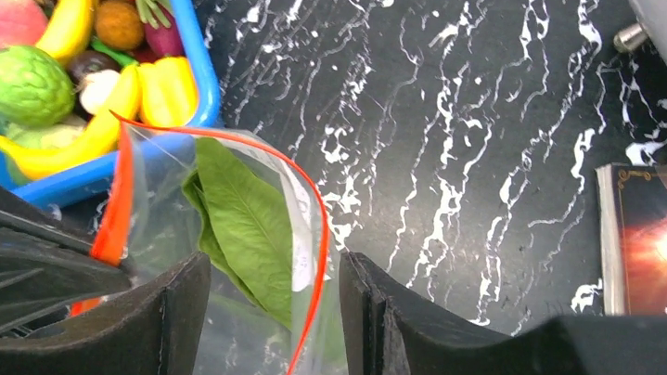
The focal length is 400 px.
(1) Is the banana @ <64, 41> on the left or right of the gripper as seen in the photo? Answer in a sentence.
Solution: Measured against the claw, the banana @ <64, 41> lies left.
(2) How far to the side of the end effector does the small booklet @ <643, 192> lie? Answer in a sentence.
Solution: In the left-right direction, the small booklet @ <643, 192> is displaced from the claw by 34.0 cm right.
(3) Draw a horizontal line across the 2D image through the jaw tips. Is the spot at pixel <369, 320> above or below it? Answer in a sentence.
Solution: The spot at pixel <369, 320> appears below the jaw tips in the 2D image.
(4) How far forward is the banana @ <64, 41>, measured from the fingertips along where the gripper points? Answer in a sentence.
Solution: The approach-axis offset between the TCP and the banana @ <64, 41> is 32.2 cm.
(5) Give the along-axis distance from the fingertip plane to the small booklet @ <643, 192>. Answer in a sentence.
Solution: Projected onto the approach axis, the distance from the fingertips to the small booklet @ <643, 192> comes to 16.7 cm.
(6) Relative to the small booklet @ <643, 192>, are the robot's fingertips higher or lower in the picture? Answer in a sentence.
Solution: The robot's fingertips are lower in the picture.
